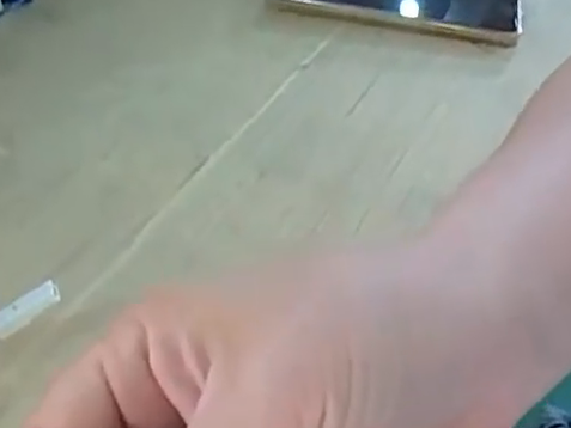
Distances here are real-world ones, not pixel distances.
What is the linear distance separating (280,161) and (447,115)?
10.0cm

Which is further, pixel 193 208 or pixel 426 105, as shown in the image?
pixel 426 105

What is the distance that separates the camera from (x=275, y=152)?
1.238 ft

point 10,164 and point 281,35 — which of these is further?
point 281,35

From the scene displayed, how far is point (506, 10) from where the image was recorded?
19.11 inches

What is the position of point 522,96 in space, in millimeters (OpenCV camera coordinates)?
(135, -67, 416)

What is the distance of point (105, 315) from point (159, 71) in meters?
0.175

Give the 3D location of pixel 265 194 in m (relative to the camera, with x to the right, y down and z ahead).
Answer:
(-0.010, -0.010, 0.357)

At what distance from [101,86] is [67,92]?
18 mm

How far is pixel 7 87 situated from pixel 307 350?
31.6 centimetres

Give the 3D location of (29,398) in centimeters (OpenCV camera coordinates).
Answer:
(-9.2, 6.6, 27.6)

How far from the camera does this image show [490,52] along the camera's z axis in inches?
17.64

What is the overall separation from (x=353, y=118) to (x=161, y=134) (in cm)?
10.2

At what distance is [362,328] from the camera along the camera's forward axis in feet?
0.495

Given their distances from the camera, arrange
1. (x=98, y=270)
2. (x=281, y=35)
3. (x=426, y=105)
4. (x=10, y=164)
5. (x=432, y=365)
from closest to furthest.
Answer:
(x=432, y=365) < (x=98, y=270) < (x=10, y=164) < (x=426, y=105) < (x=281, y=35)

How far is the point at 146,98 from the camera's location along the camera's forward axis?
0.407m

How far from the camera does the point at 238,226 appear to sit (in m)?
0.339

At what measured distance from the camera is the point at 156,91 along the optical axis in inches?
16.27

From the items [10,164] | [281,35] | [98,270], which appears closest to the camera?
[98,270]

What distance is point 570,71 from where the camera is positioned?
11.47 inches

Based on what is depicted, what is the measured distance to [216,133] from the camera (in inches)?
15.36

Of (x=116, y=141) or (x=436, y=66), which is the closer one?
(x=116, y=141)

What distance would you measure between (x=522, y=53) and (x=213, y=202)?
0.736 ft
